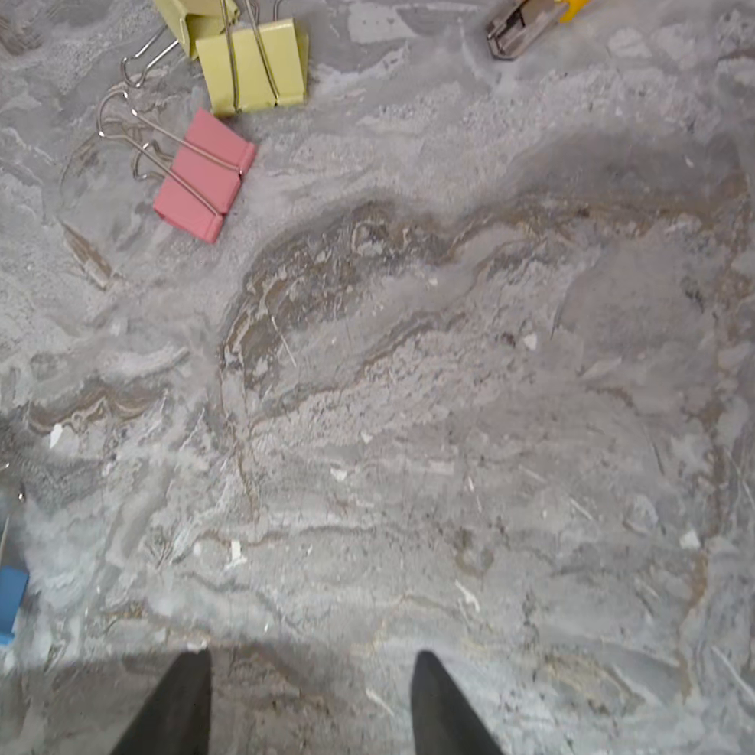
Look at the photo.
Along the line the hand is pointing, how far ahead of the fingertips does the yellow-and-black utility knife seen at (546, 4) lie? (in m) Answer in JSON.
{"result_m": 0.191}

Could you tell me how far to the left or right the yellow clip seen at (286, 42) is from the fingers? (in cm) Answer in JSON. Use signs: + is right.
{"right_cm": -1.4}

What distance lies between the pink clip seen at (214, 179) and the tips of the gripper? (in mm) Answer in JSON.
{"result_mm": 217}

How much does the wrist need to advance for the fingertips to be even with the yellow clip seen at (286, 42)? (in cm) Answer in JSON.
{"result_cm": 21.9}

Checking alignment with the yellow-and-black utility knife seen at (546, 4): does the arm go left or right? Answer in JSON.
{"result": "right"}

